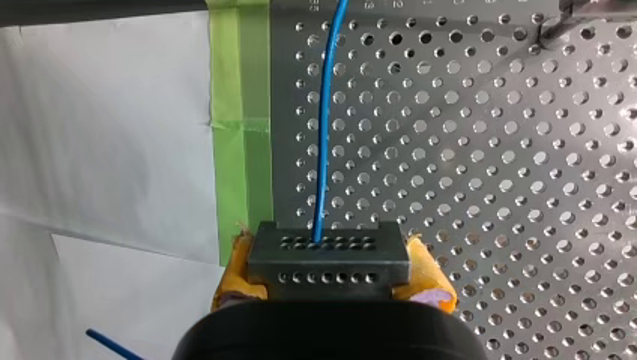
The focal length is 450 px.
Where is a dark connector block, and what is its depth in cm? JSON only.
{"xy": [347, 267], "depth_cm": 12.0}
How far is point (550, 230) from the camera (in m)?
0.318
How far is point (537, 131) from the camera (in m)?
0.304
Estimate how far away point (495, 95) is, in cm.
30.6
